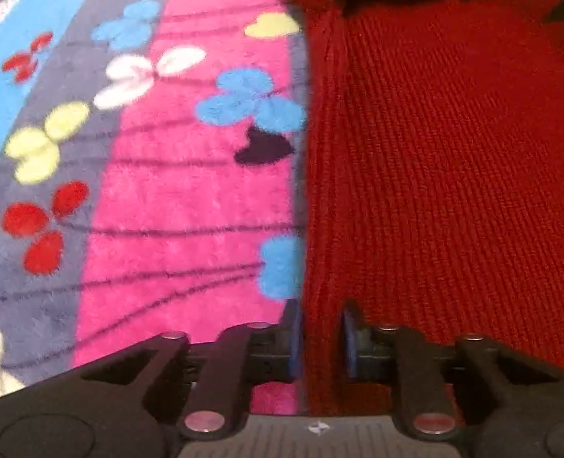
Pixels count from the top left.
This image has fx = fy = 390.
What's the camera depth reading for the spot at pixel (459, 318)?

16.9 cm.

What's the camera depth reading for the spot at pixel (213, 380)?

7.6 cm.

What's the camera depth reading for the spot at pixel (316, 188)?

19.6 cm.

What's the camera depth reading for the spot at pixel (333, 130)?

21.7 cm.

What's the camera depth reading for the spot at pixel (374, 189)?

20.6 cm.

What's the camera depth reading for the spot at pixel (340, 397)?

14.3 cm.

